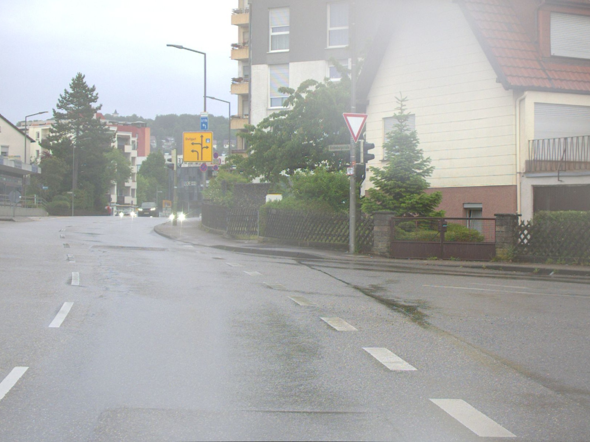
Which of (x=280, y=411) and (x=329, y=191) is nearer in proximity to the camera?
(x=280, y=411)

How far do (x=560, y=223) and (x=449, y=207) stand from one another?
23.7ft

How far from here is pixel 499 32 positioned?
33.3m

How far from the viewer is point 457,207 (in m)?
35.3

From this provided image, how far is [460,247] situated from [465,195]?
5.24m

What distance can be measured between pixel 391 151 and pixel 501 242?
9.55m

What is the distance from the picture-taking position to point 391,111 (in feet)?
126

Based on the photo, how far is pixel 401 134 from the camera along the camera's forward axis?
3251 centimetres

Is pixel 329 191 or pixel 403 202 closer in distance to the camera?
pixel 403 202

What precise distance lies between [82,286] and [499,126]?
1695 centimetres

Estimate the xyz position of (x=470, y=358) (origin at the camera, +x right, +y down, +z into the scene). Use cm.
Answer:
(168, 131, 1210)

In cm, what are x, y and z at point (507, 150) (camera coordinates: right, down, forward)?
(560, -185, 3340)

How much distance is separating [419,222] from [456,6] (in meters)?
7.20

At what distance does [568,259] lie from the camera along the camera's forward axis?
2801 cm

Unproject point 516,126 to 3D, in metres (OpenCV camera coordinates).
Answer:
(5.78, -2.46, 33.05)

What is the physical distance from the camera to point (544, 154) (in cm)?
3271

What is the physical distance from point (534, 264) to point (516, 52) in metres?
7.26

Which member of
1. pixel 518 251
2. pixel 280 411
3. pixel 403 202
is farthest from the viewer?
pixel 403 202

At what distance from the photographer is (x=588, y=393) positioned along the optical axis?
10195mm

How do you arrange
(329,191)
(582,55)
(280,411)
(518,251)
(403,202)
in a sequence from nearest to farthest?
(280,411), (518,251), (403,202), (582,55), (329,191)

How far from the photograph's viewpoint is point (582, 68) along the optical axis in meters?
33.9

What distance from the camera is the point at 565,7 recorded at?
33.9 m
